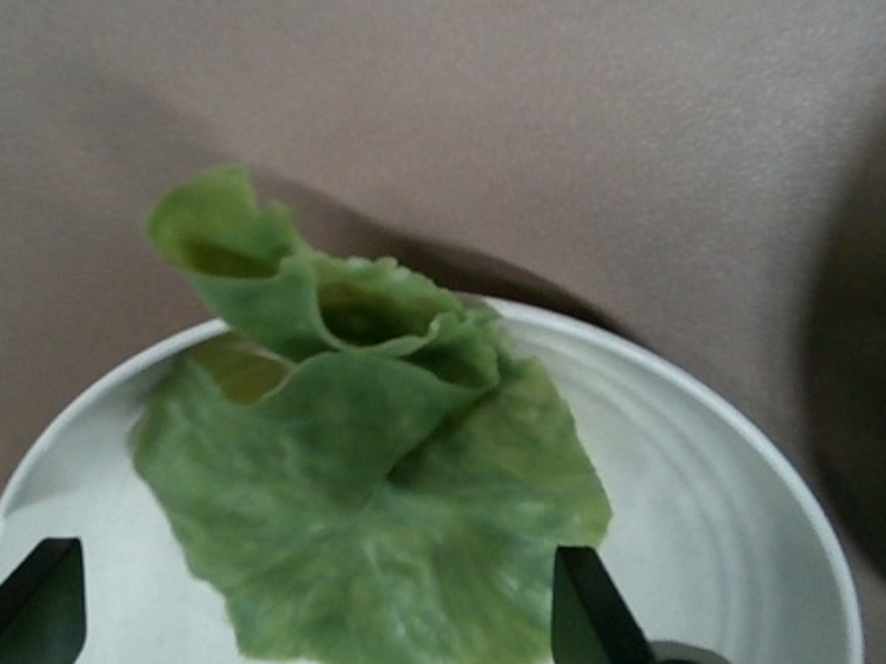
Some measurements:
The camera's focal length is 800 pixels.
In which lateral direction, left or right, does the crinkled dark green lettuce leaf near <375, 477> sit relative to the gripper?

right

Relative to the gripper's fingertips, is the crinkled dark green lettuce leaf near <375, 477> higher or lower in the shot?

higher

